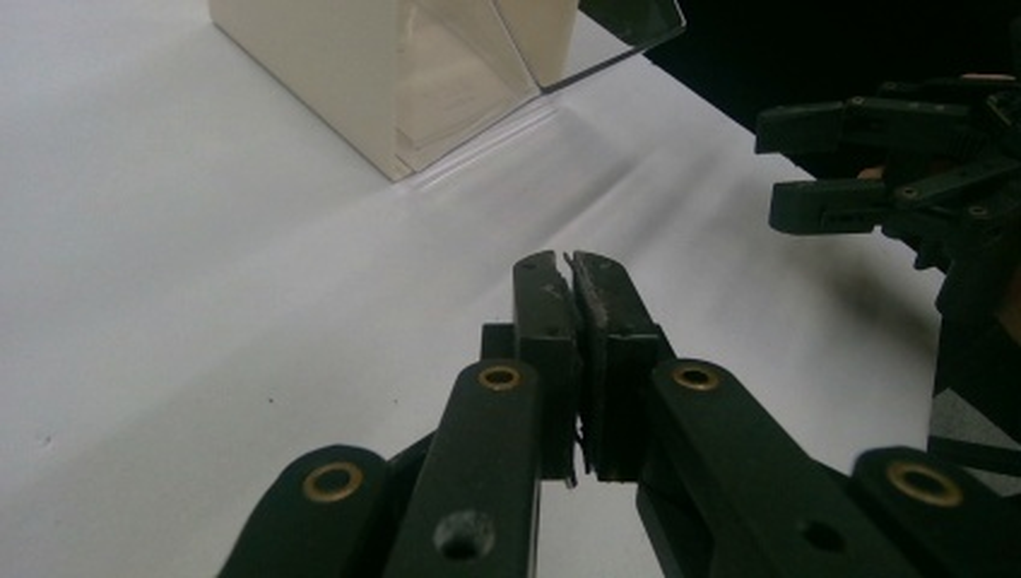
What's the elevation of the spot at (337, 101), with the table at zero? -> About 1.8 centimeters
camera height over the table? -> About 16.4 centimeters
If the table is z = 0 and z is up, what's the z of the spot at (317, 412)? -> About 0.0 centimeters
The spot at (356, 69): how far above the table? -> About 3.9 centimeters
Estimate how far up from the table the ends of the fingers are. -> About 8.2 centimeters
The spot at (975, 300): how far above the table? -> About 4.0 centimeters
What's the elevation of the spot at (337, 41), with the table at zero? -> About 4.4 centimeters
